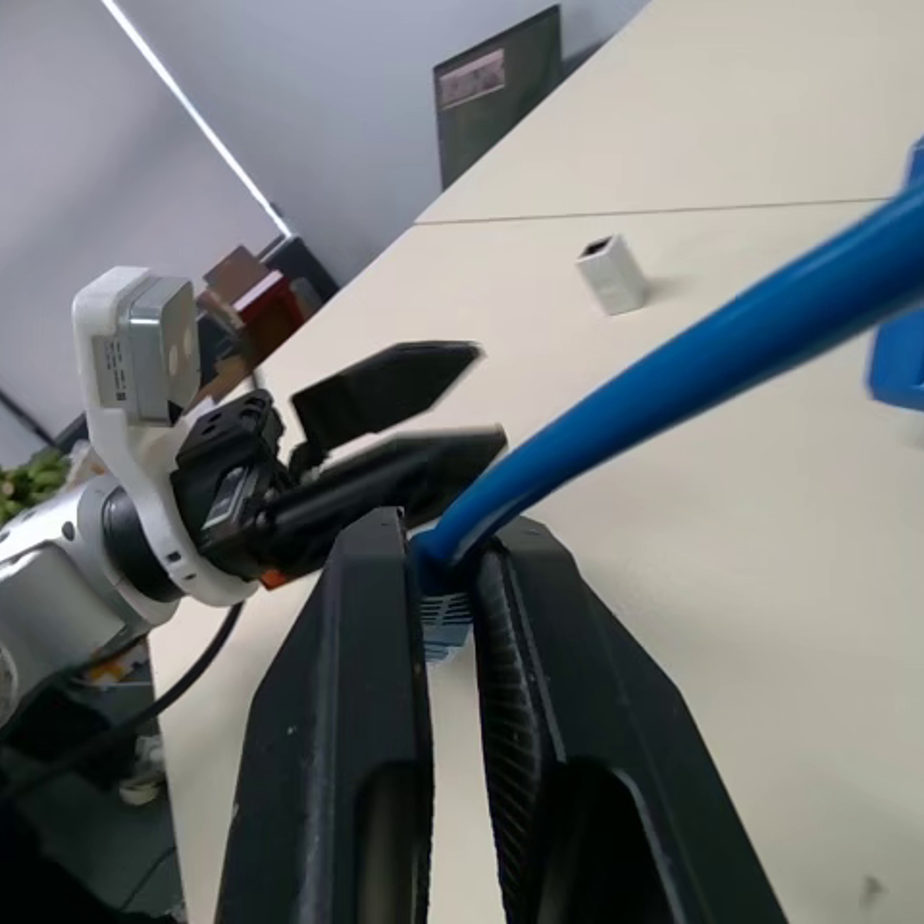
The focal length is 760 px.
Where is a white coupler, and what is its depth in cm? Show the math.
Position in the image: (609, 272)
Endpoints: (589, 289), (636, 263)
Size in pixels = √((636 - 589)² + (289 - 263)²) = 54 px
Actual size ≈ 2.4 cm
Depth = focal length · actual size / size in pixels = 760 · 2.4 / 54 = 33.8 cm
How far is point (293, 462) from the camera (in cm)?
26.9
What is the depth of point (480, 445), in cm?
20.5
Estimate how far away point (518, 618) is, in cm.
7.1
